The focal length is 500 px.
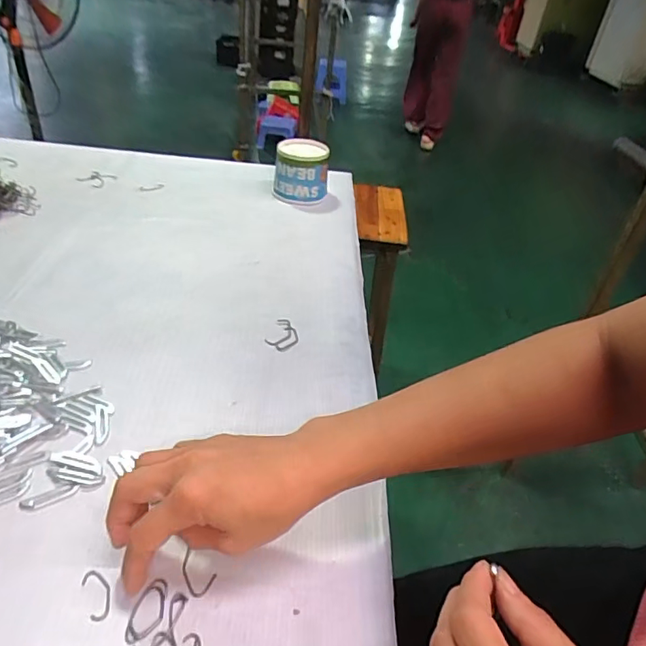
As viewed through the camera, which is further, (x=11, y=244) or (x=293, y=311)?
(x=11, y=244)

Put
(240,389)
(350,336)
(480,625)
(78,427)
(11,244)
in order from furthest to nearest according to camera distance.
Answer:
(11,244)
(350,336)
(240,389)
(78,427)
(480,625)

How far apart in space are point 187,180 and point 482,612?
714mm

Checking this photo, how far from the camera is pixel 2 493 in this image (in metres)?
0.358

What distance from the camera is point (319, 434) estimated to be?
0.307 m

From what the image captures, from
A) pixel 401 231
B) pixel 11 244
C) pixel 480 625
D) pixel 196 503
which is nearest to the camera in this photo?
pixel 480 625

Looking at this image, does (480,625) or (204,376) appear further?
(204,376)

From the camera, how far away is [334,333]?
20.83 inches

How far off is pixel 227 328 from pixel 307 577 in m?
0.271

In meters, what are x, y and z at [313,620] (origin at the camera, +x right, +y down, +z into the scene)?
(-0.006, 0.186, 0.310)

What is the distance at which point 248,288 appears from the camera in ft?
1.896

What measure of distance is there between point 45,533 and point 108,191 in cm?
54.6

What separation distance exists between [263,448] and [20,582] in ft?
0.590

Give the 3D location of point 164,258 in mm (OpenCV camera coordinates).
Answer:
(-195, -79, 611)

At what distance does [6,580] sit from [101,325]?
25.7 centimetres

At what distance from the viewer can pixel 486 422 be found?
1.005ft

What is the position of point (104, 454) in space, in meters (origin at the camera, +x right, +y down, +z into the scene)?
(-0.172, 0.104, 0.392)

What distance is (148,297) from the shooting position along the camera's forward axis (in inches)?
21.95

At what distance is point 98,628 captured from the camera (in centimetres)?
29.8

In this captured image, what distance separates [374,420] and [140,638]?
19.0cm

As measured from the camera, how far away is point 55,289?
21.50 inches

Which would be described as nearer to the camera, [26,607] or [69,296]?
[26,607]

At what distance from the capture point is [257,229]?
0.694 metres
